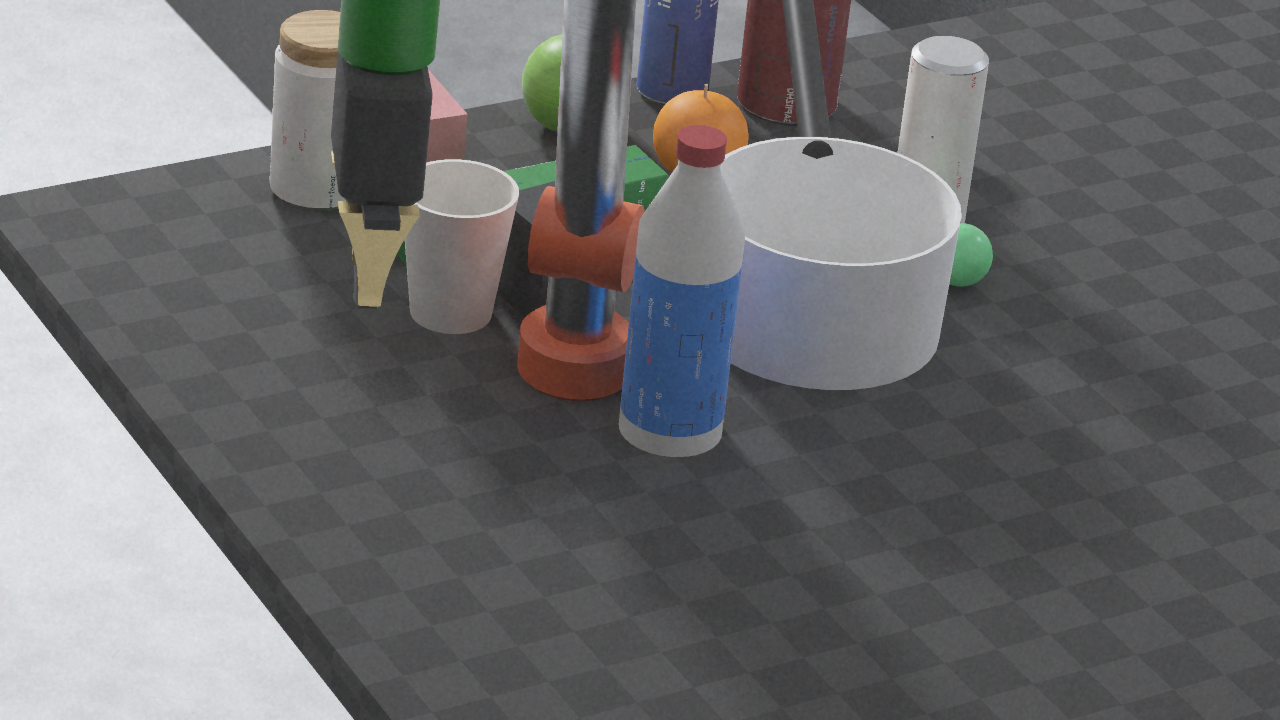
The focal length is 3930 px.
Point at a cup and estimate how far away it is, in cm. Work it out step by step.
Pixel: (459, 244)
Endpoints: (436, 331), (474, 161)
Size in pixels = sqrt((474 - 436)^2 + (331 - 161)^2) = 174 px
True size ≈ 11.4 cm
Depth = focal length * true size / size in pixels = 3930 * 11.4 / 174 = 257.5 cm
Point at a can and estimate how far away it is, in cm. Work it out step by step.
Pixel: (945, 109)
Endpoints: (902, 121), (977, 132)
Size in pixels = sqrt((977 - 902)^2 + (132 - 121)^2) = 76 px
True size ≈ 5.2 cm
Depth = focal length * true size / size in pixels = 3930 * 5.2 / 76 = 268.9 cm
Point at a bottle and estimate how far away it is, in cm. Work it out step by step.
Pixel: (683, 305)
Endpoints: (666, 455), (704, 125)
Size in pixels = sqrt((704 - 666)^2 + (455 - 125)^2) = 332 px
True size ≈ 21.6 cm
Depth = focal length * true size / size in pixels = 3930 * 21.6 / 332 = 255.7 cm
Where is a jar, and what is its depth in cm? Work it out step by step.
Pixel: (305, 111)
Endpoints: (301, 12), (308, 210)
Size in pixels = sqrt((308 - 301)^2 + (210 - 12)^2) = 198 px
True size ≈ 13.5 cm
Depth = focal length * true size / size in pixels = 3930 * 13.5 / 198 = 268.0 cm
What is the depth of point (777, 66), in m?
2.820
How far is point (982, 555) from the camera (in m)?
2.396
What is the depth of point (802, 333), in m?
2.522
